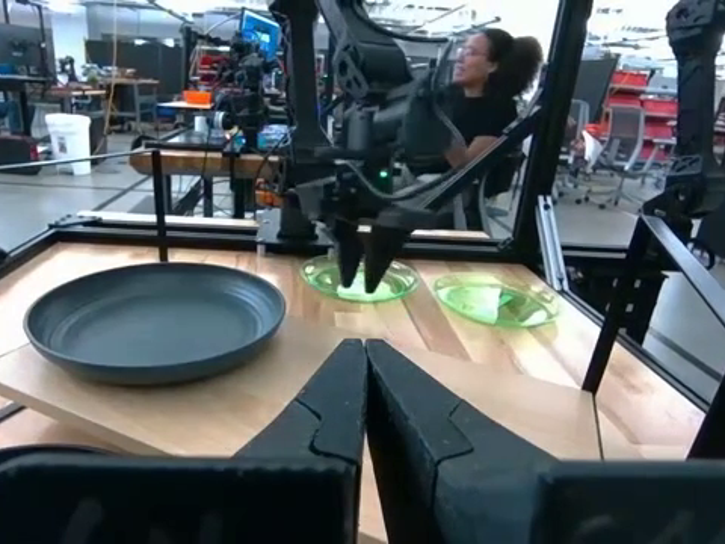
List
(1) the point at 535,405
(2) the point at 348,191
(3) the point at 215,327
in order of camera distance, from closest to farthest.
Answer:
(1) the point at 535,405 → (3) the point at 215,327 → (2) the point at 348,191

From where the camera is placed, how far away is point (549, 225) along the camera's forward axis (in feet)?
2.633

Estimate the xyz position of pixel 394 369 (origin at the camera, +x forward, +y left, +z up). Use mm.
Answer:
(87, -6, -17)

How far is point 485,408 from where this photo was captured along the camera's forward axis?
35.2 centimetres

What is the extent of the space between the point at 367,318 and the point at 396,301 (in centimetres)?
6.9

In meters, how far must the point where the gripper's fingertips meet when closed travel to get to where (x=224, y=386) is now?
0.259

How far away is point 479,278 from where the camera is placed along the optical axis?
2.450 ft

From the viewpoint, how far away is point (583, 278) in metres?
0.887

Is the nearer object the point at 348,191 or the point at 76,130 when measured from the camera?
the point at 348,191

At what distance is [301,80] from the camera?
67.3 cm

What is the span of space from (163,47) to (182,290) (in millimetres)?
4623

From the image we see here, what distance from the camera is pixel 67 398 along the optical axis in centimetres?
31.1

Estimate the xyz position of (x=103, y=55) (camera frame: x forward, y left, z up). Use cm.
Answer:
(429.7, 237.8, 199.1)

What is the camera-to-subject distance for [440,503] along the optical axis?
5.9cm

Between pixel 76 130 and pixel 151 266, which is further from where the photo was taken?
pixel 76 130

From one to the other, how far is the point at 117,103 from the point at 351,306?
4.700 m

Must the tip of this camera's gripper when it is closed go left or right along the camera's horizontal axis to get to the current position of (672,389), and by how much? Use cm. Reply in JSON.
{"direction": "right", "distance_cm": 30.1}

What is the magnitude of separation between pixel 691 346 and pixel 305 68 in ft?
10.638

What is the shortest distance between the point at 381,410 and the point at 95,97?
5.209 metres

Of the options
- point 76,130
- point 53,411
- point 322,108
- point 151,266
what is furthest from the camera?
point 76,130

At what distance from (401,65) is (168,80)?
14.794ft

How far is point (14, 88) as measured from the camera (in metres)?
4.162

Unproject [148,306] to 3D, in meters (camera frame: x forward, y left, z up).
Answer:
(0.437, 0.198, -0.031)

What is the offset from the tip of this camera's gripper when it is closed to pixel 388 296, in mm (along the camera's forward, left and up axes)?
(539, -32, -13)

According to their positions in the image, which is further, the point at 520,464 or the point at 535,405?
the point at 535,405

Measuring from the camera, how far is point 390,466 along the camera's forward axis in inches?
3.11

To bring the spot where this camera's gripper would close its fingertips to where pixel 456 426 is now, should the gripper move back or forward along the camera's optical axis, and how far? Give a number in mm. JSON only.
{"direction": "back", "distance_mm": 43}
